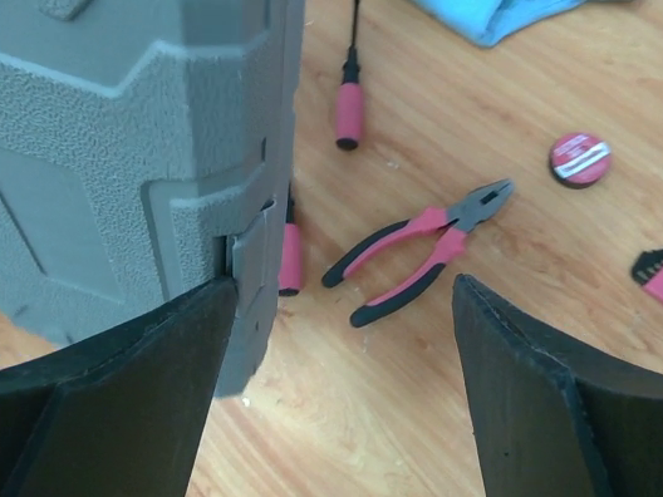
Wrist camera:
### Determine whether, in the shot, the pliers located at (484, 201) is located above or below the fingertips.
The pliers located at (484, 201) appears above the fingertips in the shot.

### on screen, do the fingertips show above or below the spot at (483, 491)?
In the frame, the fingertips are above the spot at (483, 491).

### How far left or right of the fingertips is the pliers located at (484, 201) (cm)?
For the pliers located at (484, 201): 10.0cm right.

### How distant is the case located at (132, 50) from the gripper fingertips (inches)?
Estimated at 3.3in.

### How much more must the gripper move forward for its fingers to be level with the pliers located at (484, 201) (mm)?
168mm more.

